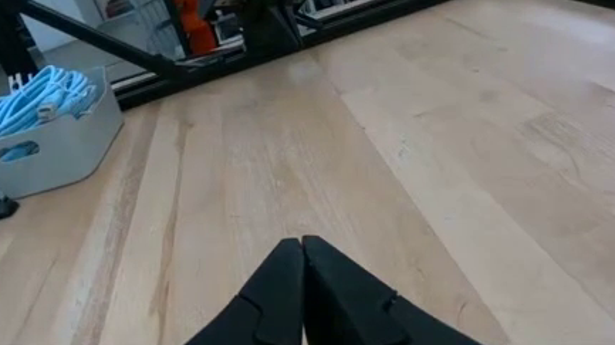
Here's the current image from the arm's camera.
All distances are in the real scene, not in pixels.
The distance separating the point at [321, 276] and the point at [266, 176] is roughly 34.0 centimetres.
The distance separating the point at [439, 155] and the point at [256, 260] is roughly 16.8 centimetres.
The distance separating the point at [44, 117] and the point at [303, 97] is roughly 29.6 centimetres.
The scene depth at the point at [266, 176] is 42.0 centimetres.
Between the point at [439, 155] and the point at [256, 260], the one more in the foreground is the point at [256, 260].
